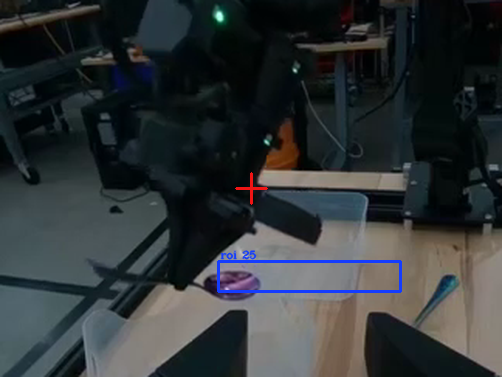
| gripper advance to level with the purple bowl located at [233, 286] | 0.335 m. |
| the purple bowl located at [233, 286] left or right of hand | Left. |
